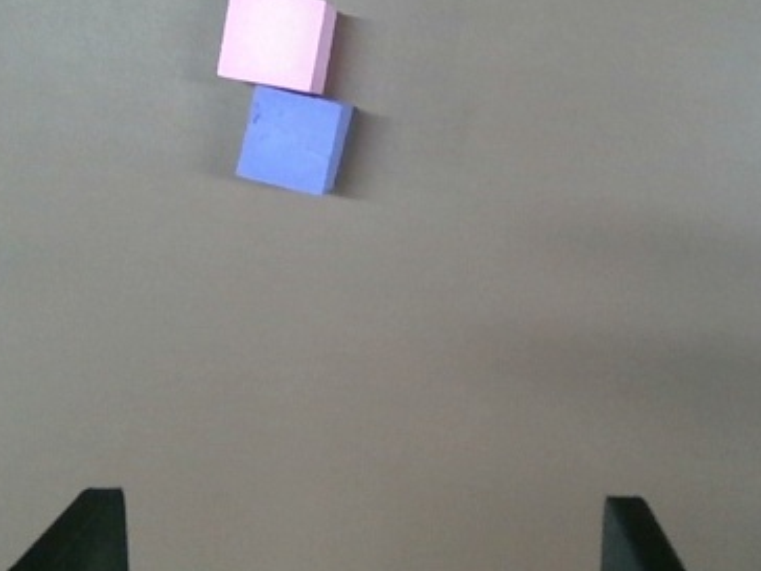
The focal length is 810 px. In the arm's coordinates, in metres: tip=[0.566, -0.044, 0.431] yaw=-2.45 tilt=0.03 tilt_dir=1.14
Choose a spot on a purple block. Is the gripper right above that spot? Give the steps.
Purple block: pixel (295, 134)
Where the gripper would land: (421, 256)
Gap right in the picture: about -0.079 m
Gap up in the picture: about 0.090 m
Picture right, in the arm's axes = (cos(yaw), sin(yaw)) = (cos(-2.45), sin(-2.45)) = (-0.770, -0.638)
Picture up, in the arm's axes = (-sin(yaw), cos(yaw)) = (0.638, -0.770)
Move = gap right * picture right + gap up * picture up = -0.079 * (-0.770, -0.638) + 0.090 * (0.638, -0.770) = (0.118, -0.019) m
Target = tip + move = (0.566, -0.044) + (0.118, -0.019) = (0.684, -0.063) m
Length of the move = sqrt(0.118^2 + (-0.019)^2) = 0.120 m
Lined up (within 0.02 m)? 0.120 >= 0.02, so no
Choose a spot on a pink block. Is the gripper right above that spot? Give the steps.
Pink block: pixel (277, 34)
Where the gripper would land: (421, 256)
Gap right in the picture: about -0.088 m
Gap up in the picture: about 0.154 m
Picture right, in the arm's axes = (cos(yaw), sin(yaw)) = (cos(-2.45), sin(-2.45)) = (-0.770, -0.638)
Picture up, in the arm's axes = (-sin(yaw), cos(yaw)) = (0.638, -0.770)
Move = gap right * picture right + gap up * picture up = -0.088 * (-0.770, -0.638) + 0.154 * (0.638, -0.770) = (0.166, -0.062) m
Target = tip + move = (0.566, -0.044) + (0.166, -0.062) = (0.732, -0.106) m
Length of the move = sqrt(0.166^2 + (-0.062)^2) = 0.177 m
Lined up (within 0.02 m)? 0.177 >= 0.02, so no
